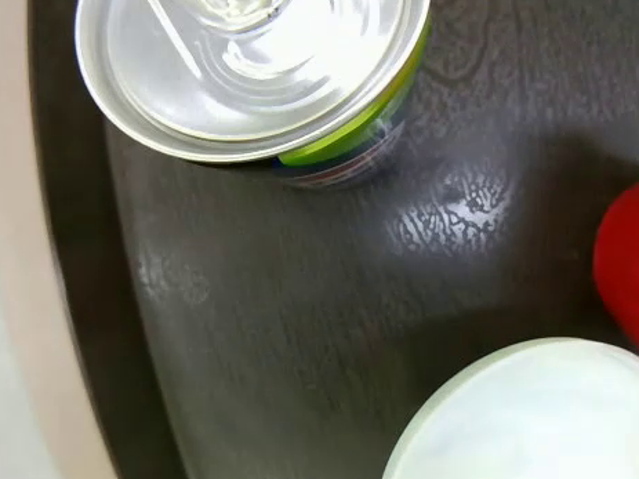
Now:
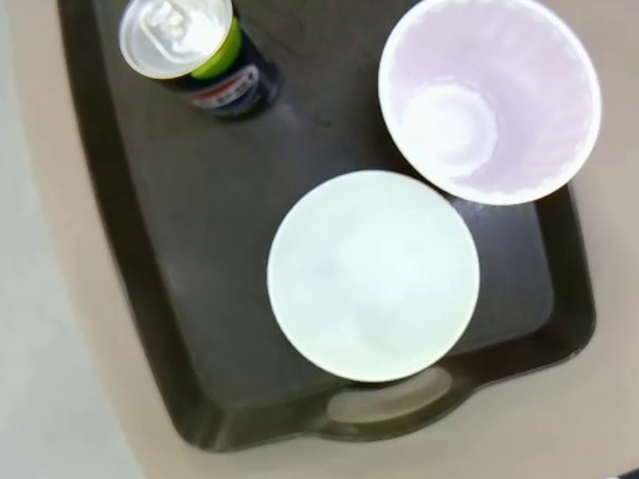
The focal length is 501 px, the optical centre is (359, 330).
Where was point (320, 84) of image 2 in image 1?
[480, 143]
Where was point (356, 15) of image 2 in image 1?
[551, 31]
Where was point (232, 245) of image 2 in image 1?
[292, 395]
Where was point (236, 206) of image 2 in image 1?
[306, 334]
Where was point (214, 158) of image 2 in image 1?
[274, 244]
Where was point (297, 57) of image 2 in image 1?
[444, 83]
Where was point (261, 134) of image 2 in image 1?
[364, 216]
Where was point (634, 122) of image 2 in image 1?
out of view
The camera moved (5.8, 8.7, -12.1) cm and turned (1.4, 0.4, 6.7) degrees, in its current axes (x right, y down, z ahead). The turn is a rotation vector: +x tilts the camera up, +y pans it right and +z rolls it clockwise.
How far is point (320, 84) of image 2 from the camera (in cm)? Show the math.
Match in image 1: (480, 143)
Lens distortion: too large to triangulate
Depth by eye ≈ 28.6 cm
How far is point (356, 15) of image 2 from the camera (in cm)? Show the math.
Match in image 1: (551, 31)
Lens distortion: too large to triangulate
Depth by eye ≈ 27.4 cm
